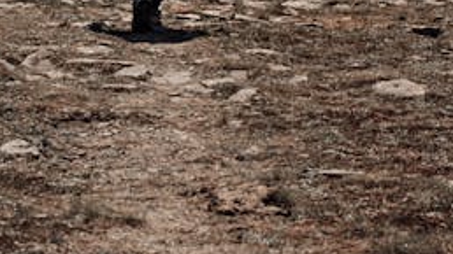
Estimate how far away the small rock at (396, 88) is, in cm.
922.7
